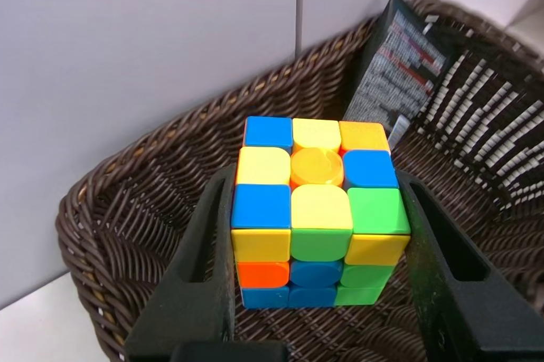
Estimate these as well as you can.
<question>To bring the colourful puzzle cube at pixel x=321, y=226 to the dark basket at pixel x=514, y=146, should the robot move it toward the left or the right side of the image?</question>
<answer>right</answer>
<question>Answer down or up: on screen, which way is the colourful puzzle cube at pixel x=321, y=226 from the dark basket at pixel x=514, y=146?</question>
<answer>down</answer>
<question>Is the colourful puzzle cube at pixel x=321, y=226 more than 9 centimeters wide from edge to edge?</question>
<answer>no</answer>
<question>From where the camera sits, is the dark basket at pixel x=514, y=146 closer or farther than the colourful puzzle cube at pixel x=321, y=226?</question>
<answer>farther</answer>
